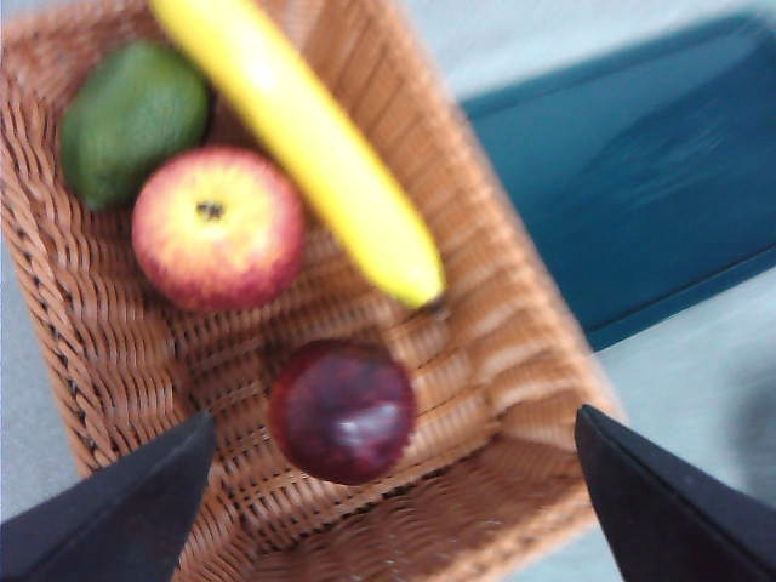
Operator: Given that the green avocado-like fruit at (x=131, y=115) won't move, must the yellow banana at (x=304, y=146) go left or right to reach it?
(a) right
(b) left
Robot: b
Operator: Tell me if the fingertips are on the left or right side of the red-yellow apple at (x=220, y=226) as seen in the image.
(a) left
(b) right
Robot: b
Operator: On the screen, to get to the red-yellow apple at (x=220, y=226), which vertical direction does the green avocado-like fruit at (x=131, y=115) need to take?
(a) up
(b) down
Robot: b
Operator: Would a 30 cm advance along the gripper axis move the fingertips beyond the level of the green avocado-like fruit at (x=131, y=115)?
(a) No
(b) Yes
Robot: b
